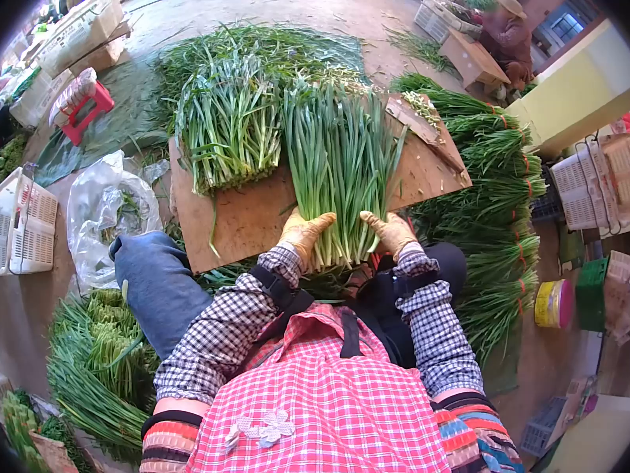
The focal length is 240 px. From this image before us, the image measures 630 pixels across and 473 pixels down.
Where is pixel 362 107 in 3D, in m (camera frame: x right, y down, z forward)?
(0.124, -0.340, 0.563)

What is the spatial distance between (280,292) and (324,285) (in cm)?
38.3

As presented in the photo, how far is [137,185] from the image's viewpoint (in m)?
0.754

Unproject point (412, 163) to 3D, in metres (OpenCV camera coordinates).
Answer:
(0.253, -0.191, 0.574)

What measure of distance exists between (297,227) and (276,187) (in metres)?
0.142

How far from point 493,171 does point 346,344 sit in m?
0.848

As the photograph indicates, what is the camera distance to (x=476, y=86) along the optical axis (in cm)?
132.9

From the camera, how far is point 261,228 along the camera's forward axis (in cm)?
47.1

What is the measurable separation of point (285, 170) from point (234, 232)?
0.561 ft

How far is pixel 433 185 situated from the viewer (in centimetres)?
57.3

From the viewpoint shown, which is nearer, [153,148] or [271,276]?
[271,276]

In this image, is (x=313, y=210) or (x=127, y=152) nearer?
(x=313, y=210)

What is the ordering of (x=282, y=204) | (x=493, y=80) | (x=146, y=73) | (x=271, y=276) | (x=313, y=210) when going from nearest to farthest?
(x=271, y=276) < (x=313, y=210) < (x=282, y=204) < (x=146, y=73) < (x=493, y=80)

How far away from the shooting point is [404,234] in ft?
1.344

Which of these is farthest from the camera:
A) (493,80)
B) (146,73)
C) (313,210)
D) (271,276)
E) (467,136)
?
(493,80)

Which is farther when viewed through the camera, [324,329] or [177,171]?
[177,171]

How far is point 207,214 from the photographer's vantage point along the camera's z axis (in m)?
0.461

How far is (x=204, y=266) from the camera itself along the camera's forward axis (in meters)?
0.445

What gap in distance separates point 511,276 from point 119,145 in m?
1.905

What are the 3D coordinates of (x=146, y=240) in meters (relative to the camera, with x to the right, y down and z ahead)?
(-0.307, 0.005, 0.363)

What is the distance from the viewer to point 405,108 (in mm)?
608

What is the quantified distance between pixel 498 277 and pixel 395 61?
1446 millimetres

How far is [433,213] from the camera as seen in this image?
0.935 m
